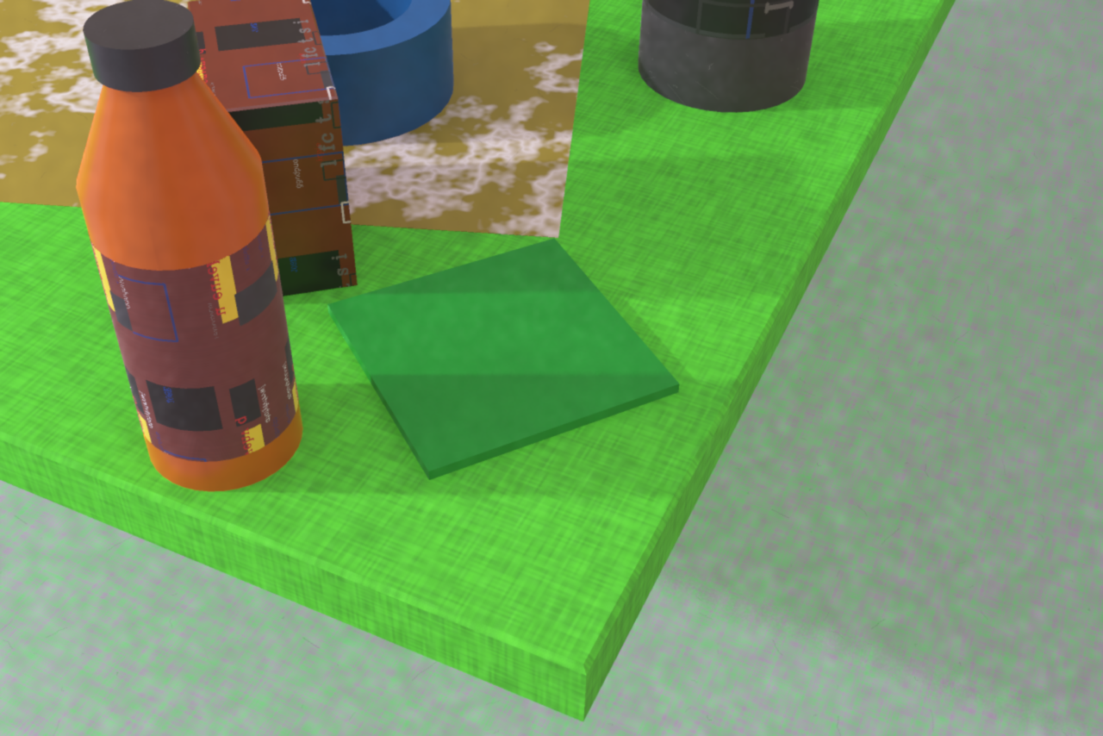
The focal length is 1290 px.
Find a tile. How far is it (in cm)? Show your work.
Pixel: (497, 355)
Opposite edges: (377, 392), (614, 309)
Apparent size = √((614 − 377)² + (392 − 309)²) = 251 px
Real size ≈ 10.3 cm
Depth = focal length × real size ÷ apparent size = 1290 × 10.3 ÷ 251 = 52.9 cm
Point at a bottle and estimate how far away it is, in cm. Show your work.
Pixel: (186, 255)
Opposite edges: (98, 266), (271, 221)
Apparent size = √((271 − 98)² + (266 − 221)²) = 179 px
Real size ≈ 5.4 cm
Depth = focal length × real size ÷ apparent size = 1290 × 5.4 ÷ 179 = 38.9 cm
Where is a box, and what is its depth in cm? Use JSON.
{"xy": [286, 128], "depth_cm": 47.7}
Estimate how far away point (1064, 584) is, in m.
1.196
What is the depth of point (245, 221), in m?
0.388
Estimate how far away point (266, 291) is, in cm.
41.1
